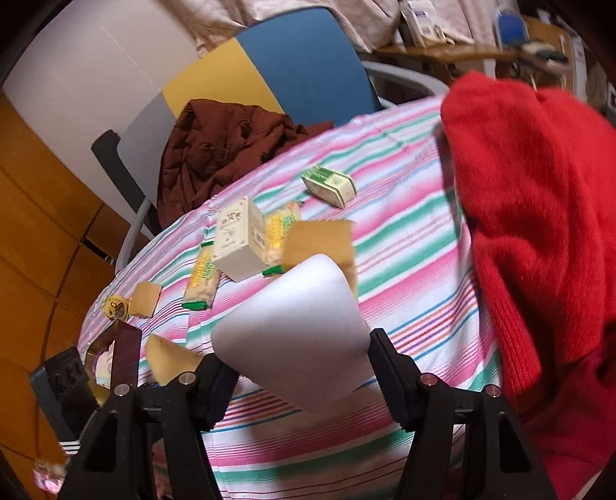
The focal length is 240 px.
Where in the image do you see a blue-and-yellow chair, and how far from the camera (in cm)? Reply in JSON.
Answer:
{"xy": [300, 65], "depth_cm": 62.7}

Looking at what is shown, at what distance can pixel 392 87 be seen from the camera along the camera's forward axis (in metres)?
0.677

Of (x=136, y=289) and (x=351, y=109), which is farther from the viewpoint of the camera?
(x=351, y=109)

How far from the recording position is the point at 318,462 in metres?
0.144

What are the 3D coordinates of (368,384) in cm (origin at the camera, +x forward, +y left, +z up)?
(16.6, -4.9, -9.0)

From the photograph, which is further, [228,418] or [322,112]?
[322,112]

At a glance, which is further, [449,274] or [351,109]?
[351,109]

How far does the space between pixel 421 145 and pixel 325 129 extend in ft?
1.743

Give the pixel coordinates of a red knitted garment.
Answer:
(539, 192)

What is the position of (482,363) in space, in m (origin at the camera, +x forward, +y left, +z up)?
(0.128, -0.128, -0.068)

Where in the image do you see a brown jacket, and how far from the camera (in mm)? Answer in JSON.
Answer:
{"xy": [223, 150], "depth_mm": 703}

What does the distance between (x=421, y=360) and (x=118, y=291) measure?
71.5 cm

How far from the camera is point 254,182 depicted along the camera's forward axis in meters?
0.405

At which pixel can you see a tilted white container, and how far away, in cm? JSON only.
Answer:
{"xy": [296, 331], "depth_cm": 8.8}

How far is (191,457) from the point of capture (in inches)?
1.56

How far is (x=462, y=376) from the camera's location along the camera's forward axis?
0.129 meters

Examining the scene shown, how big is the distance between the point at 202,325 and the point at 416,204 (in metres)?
0.294

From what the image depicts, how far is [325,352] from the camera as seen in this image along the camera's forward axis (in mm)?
98

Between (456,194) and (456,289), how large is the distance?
10.8 centimetres

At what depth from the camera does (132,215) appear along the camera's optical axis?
1.247 meters

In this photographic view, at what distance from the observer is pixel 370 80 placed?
2.213 feet
